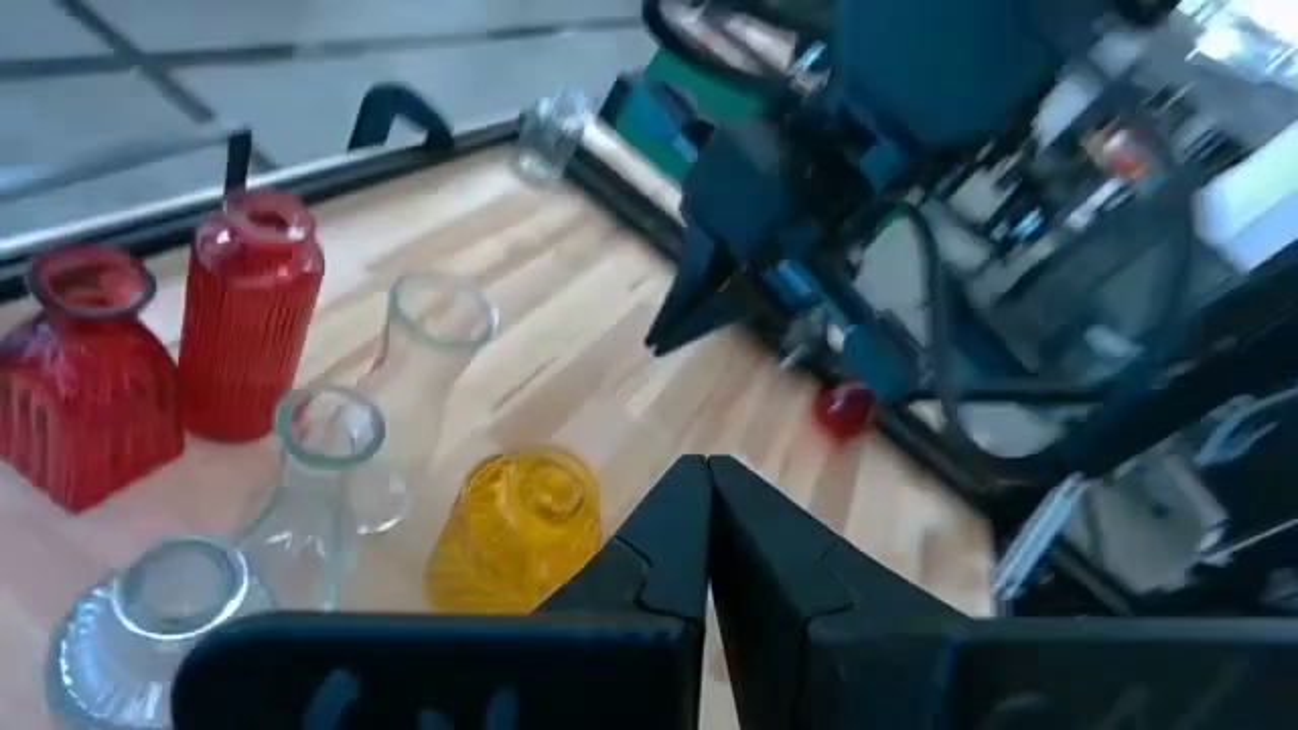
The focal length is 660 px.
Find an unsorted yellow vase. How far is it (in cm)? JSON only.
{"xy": [520, 538], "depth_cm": 28.6}
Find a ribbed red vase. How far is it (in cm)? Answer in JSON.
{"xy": [258, 256], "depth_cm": 27.0}
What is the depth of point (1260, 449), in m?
3.03
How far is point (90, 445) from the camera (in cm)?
26.8
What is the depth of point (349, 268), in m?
0.52
